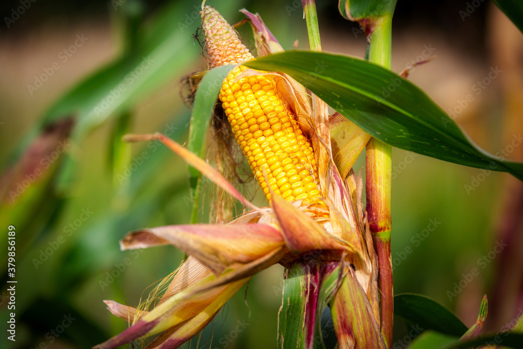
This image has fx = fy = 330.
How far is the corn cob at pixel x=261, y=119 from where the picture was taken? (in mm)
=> 289 mm
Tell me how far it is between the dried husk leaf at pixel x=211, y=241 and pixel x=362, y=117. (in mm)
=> 146 mm
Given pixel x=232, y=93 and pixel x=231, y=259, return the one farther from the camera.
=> pixel x=232, y=93
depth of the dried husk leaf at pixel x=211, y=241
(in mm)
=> 226 mm
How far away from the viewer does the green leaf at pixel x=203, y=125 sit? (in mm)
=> 224 mm
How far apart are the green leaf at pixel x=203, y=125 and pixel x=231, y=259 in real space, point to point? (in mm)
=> 95 mm
